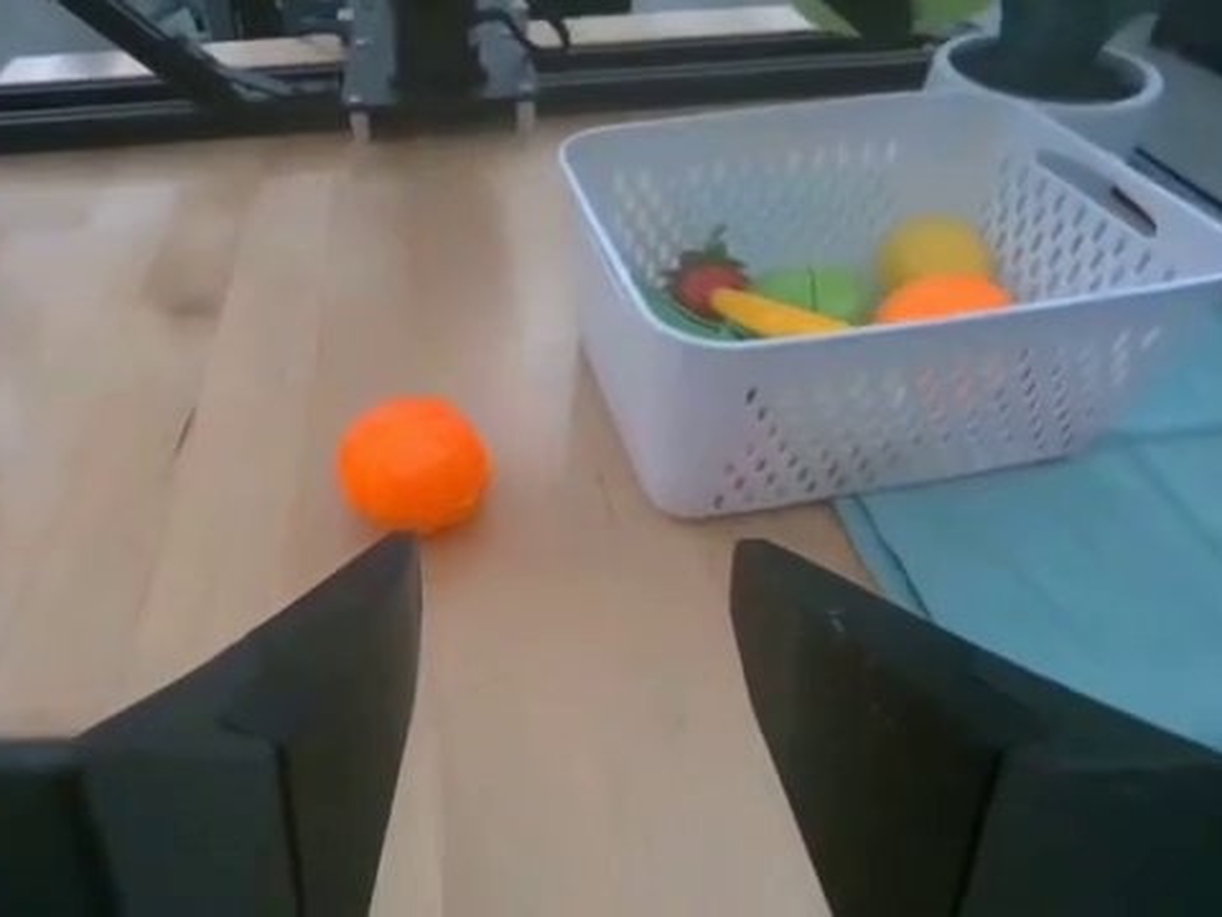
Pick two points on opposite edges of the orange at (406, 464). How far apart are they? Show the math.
True size ≈ 5.2 cm
Edges: (337, 464), (487, 464)
Apparent size = 487 - 337 = 150 px
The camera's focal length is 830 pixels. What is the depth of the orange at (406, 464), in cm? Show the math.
Depth = focal length * true size / apparent size = 830 * 5.2 / 150 = 28.8 cm
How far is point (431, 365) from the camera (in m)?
0.37
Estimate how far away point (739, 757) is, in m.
0.23
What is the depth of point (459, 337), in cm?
38.1
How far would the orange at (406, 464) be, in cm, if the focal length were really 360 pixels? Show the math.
Depth = focal length * true size / apparent size = 360 * 5.2 / 150 = 12.5 cm
